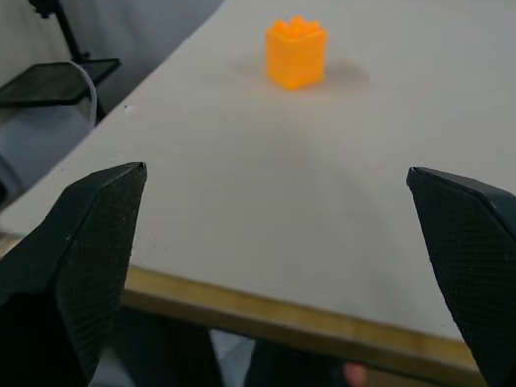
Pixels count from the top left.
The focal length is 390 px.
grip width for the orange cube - 1.9 inches
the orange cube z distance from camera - 11.4 inches
